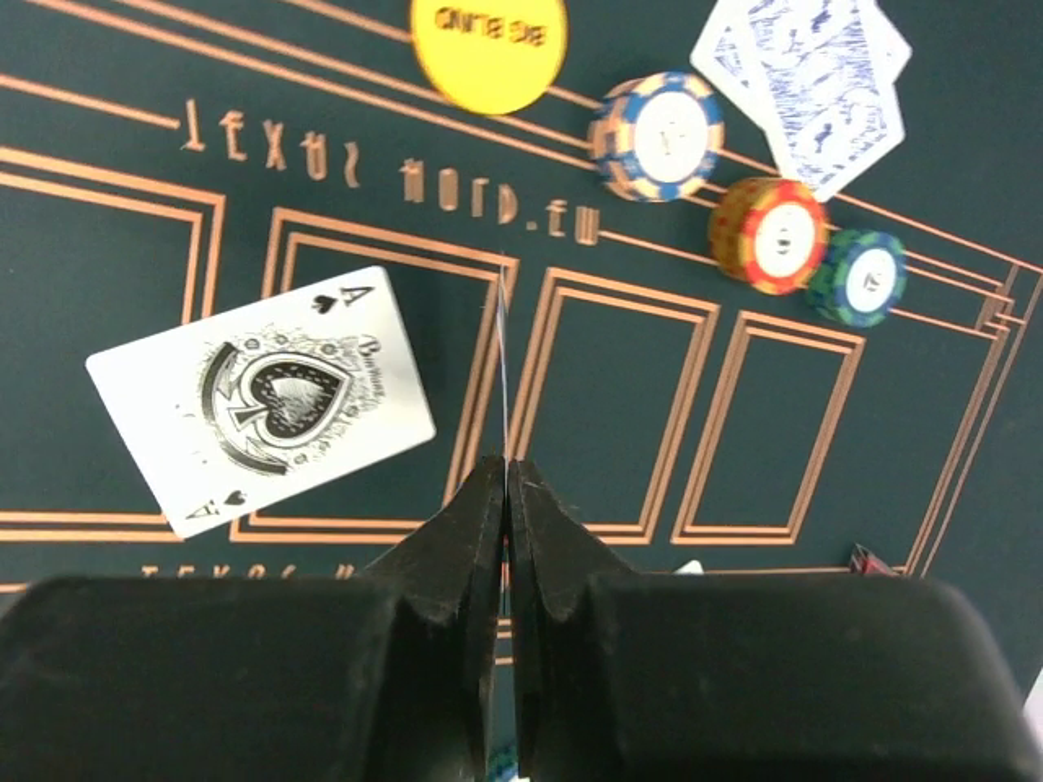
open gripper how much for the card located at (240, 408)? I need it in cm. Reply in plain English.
Around 8.8 cm, I'd say.
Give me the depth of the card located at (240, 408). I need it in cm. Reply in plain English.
The camera is 19.6 cm from the card located at (240, 408).
